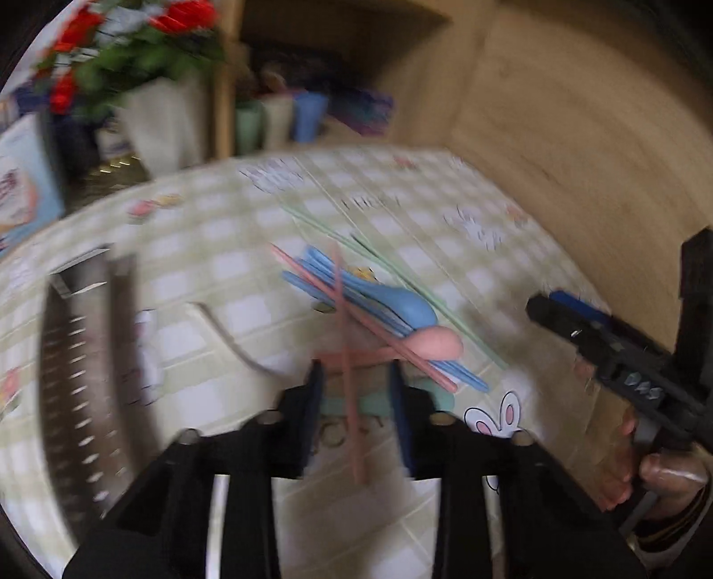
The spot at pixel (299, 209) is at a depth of 32.9 cm.
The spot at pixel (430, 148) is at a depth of 59.4 cm.
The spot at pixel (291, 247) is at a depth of 28.5 cm.
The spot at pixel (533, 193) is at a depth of 47.0 cm.
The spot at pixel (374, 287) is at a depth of 26.5 cm.
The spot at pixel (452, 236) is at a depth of 36.5 cm.
